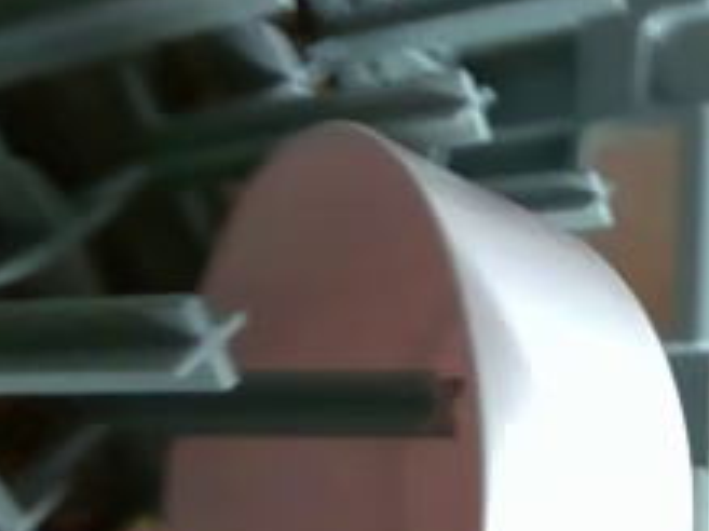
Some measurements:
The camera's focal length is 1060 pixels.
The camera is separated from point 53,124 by 0.218 m.
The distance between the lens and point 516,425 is 0.154 m.
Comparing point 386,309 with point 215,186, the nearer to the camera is point 386,309.
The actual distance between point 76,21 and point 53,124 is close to 0.055 m.
